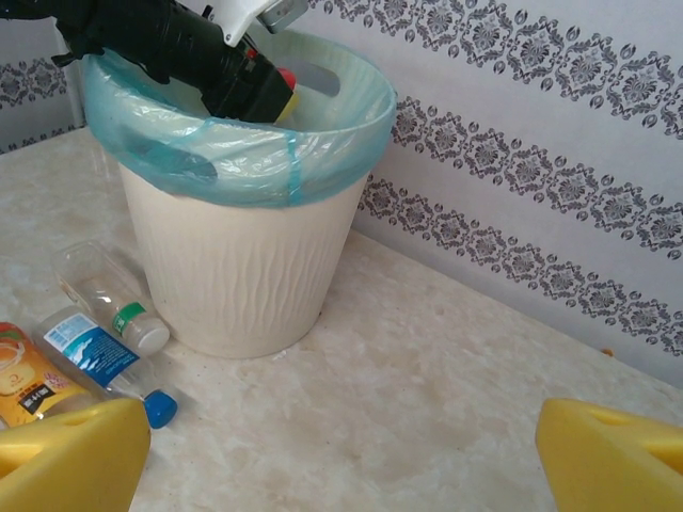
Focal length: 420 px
Would shoving the blue cap seen at (160, 405) leftward bring it closer to the middle of the picture? Answer: no
For a person standing where the camera is and facing the same way, which hand, left or right, is farther from the blue cap seen at (160, 405)? Answer: right
